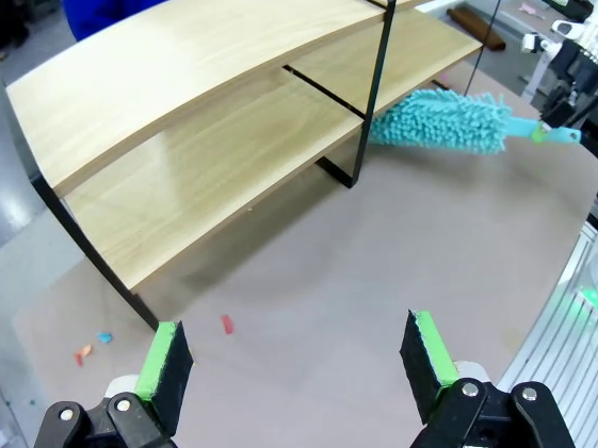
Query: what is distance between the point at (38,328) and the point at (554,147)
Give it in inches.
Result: 44.5 in
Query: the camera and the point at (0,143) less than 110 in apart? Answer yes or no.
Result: yes
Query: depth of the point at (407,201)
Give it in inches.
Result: 26.4 in
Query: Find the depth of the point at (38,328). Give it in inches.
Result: 20.2 in
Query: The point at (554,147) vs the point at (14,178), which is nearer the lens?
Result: the point at (554,147)
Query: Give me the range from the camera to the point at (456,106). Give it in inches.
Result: 23.0 in
